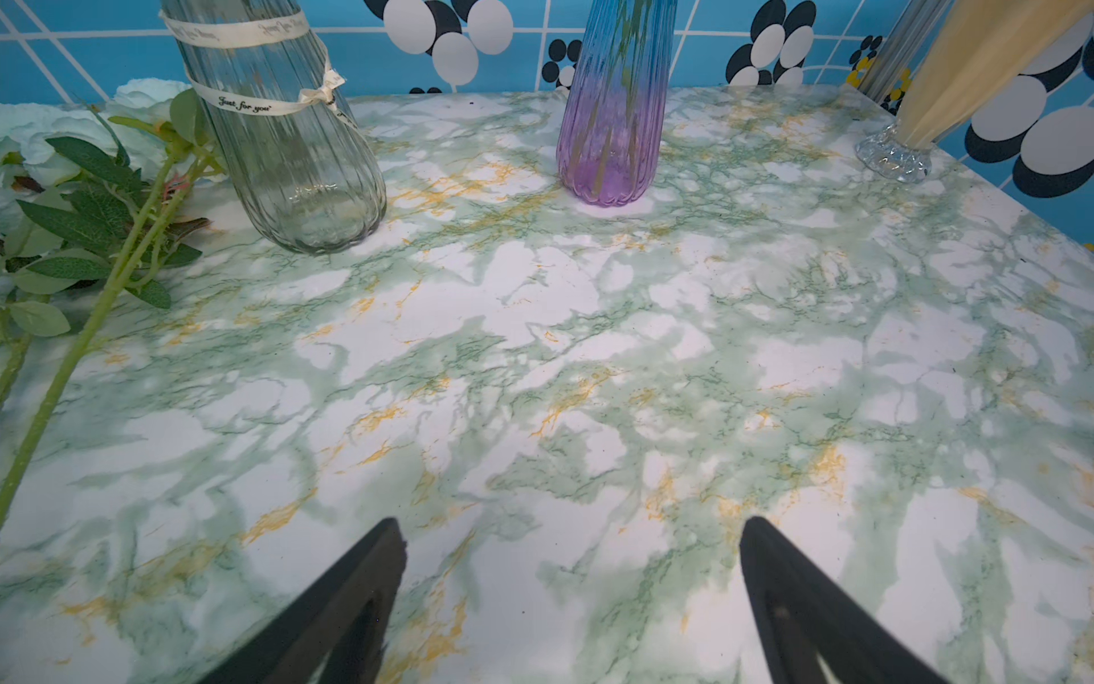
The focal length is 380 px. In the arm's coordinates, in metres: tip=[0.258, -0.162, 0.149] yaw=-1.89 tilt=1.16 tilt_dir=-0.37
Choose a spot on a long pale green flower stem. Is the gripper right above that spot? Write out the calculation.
Long pale green flower stem: at (127, 262)
Spot straight below the gripper: (532, 601)
Offset right in the picture ≈ -0.284 m
Offset up in the picture ≈ 0.169 m
Picture right, in the arm's axes = (cos(yaw), sin(yaw)) = (cos(-1.89), sin(-1.89)) = (-0.314, -0.949)
Picture up, in the arm's axes = (-sin(yaw), cos(yaw)) = (0.949, -0.314)
Move = offset right × picture right + offset up × picture up = -0.284 × (-0.314, -0.949) + 0.169 × (0.949, -0.314) = (0.250, 0.216) m
Target = tip + move = (0.258, -0.162) + (0.250, 0.216) = (0.508, 0.054) m
Distance to move = √(0.250² + 0.216²) = 0.330 m
Lined up (within 0.02 m)? 0.330 ≥ 0.02, so no
